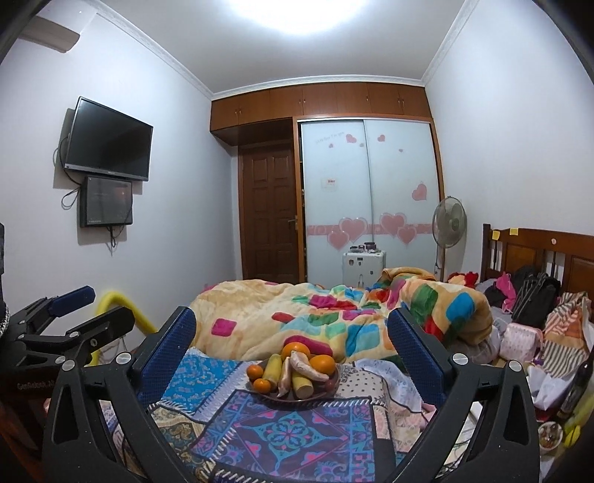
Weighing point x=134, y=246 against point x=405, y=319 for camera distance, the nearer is point x=405, y=319.
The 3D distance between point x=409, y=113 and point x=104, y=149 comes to 2.72 metres.
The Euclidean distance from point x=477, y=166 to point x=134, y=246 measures 2.63 metres.
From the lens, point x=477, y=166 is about 1.27 metres away.
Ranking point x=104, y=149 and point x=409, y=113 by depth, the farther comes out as point x=409, y=113.
